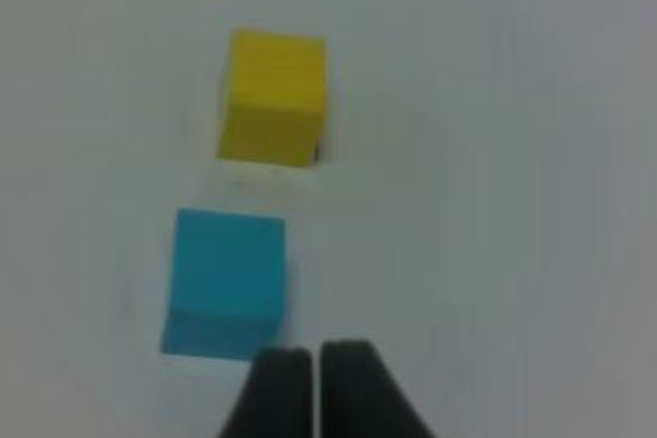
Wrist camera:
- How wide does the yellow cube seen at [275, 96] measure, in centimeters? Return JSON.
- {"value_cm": 4.2}
